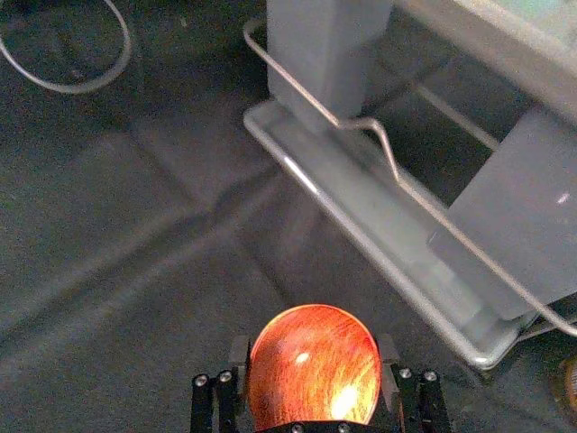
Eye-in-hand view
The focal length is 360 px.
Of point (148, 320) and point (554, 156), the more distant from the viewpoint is point (148, 320).
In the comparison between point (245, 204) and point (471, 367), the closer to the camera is point (471, 367).
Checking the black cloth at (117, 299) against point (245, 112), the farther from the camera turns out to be point (245, 112).
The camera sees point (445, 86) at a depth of 34.5 cm.
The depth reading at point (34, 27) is 34.5 cm.
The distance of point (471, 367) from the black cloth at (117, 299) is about 21.6 cm.
